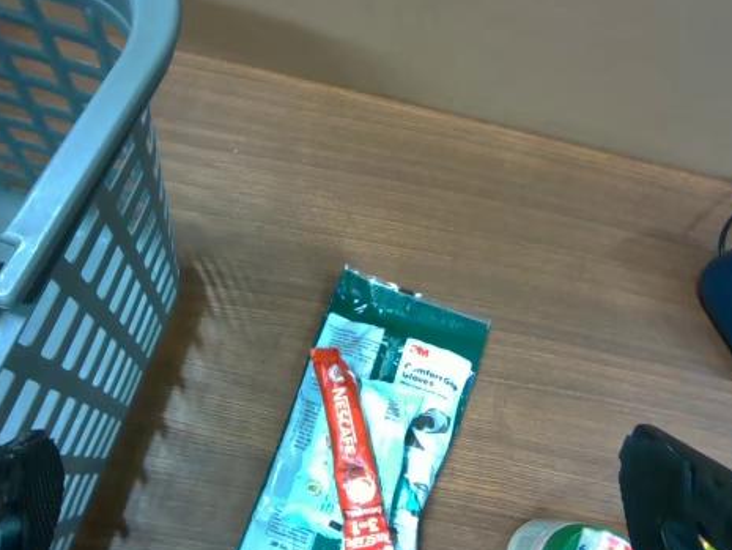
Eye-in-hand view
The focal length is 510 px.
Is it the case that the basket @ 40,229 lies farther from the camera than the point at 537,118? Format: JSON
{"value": false}

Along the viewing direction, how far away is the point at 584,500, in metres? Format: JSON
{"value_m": 0.417}

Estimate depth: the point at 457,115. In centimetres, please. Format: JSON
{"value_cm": 55.5}

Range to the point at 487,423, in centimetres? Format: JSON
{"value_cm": 43.1}

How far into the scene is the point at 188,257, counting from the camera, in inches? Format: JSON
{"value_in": 17.9}

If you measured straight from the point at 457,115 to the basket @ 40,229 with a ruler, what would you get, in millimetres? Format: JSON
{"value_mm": 471}

